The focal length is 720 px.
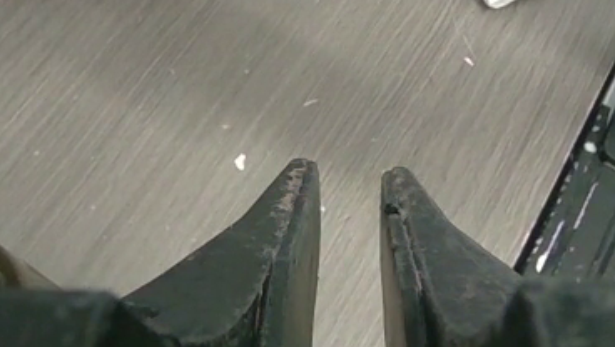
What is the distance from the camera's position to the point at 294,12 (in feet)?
1.738

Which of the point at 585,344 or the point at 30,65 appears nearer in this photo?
the point at 585,344

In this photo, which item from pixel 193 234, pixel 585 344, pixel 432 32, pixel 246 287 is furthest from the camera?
pixel 432 32

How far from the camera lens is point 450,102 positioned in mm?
517

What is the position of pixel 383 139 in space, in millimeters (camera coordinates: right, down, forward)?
(54, -25, 505)

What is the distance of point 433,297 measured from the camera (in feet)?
0.261

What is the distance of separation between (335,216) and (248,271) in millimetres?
396

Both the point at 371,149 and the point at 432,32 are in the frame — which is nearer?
the point at 371,149

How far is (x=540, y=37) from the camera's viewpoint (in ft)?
1.772

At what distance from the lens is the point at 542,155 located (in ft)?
1.673

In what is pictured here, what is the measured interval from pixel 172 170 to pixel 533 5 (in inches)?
11.94

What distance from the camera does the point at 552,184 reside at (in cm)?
50.4

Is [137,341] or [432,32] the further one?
[432,32]

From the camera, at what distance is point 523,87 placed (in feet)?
1.726

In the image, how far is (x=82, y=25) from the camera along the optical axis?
512mm

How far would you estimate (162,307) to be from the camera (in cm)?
7.8

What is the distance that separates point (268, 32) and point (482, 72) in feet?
0.529

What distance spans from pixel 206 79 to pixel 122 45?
2.51 inches

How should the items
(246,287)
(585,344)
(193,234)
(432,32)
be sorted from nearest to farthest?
(585,344)
(246,287)
(193,234)
(432,32)

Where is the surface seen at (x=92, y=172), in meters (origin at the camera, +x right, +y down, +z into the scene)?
(-0.138, -0.002, 0.481)

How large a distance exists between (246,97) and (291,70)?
1.50 inches

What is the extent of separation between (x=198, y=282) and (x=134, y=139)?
1.373 feet

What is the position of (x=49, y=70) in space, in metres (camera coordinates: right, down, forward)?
(-0.175, -0.071, 0.500)
